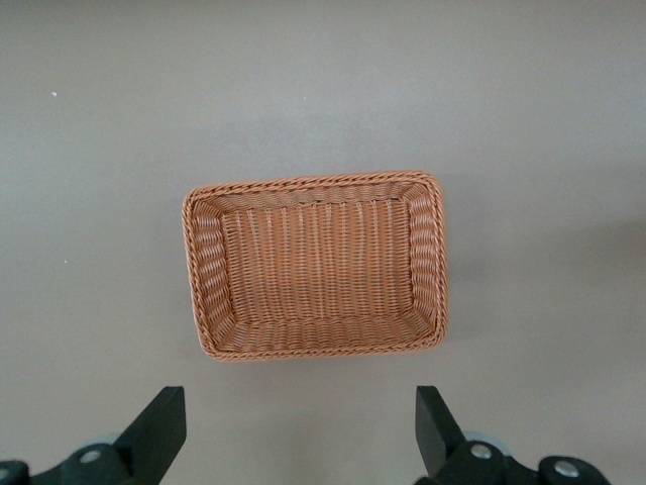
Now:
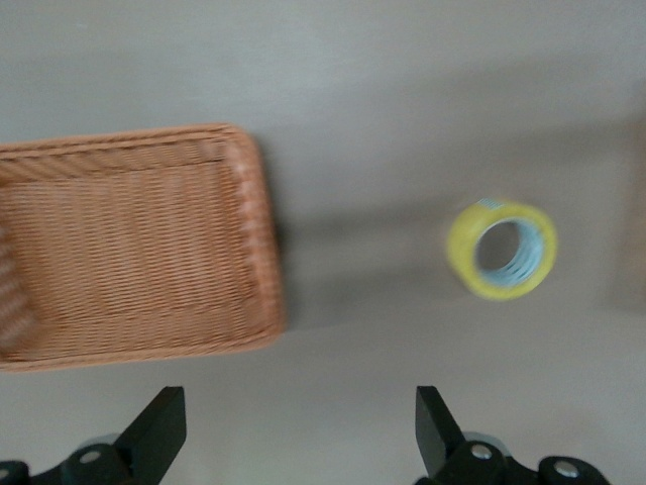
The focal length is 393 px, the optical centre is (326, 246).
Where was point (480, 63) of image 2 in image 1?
[605, 131]
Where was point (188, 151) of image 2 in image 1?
[380, 190]
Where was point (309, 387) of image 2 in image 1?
[449, 392]
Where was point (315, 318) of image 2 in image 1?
[460, 331]
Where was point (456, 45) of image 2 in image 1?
[586, 118]
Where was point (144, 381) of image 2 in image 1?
[310, 379]
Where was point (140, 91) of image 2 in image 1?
[341, 145]
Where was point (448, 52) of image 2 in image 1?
[579, 122]
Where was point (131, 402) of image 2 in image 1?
[296, 398]
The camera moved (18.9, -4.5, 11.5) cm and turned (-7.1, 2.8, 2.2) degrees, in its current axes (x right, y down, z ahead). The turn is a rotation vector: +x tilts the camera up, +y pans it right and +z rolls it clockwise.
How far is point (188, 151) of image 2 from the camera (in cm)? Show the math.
Same point in image 1: (380, 190)
Lens distortion: small
With the camera's turn undone = (380, 190) rotated by (7.1, -2.8, -2.2) degrees = (359, 138)
Parallax in x = 359 - 188 = 171 px
Pixels from centre = 359 - 326 = 33 px
Depth = (focal length × move right - pixels from centre × move ahead) / parallax = (393 × 18.9 - 33 × 11.5) / 171 = (7427.7 - 379.5) / 171 = 7048.2 / 171 = 41.2 cm
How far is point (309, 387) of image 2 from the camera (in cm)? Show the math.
Same point in image 1: (449, 392)
Lens distortion: small
With the camera's turn undone = (449, 392) rotated by (7.1, -2.8, -2.2) degrees = (429, 333)
Parallax in x = 429 - 309 = 120 px
Pixels from centre = 429 - 326 = 103 px
Depth = (focal length × move right - pixels from centre × move ahead) / parallax = (393 × 18.9 - 103 × 11.5) / 120 = (7427.7 - 1184.5) / 120 = 6243.2 / 120 = 52.0 cm
